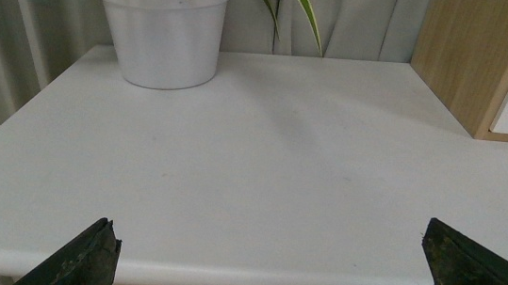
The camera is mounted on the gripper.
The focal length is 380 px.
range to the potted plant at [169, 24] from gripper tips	0.414 meters
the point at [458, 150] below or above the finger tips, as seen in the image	above
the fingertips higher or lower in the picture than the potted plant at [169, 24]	lower
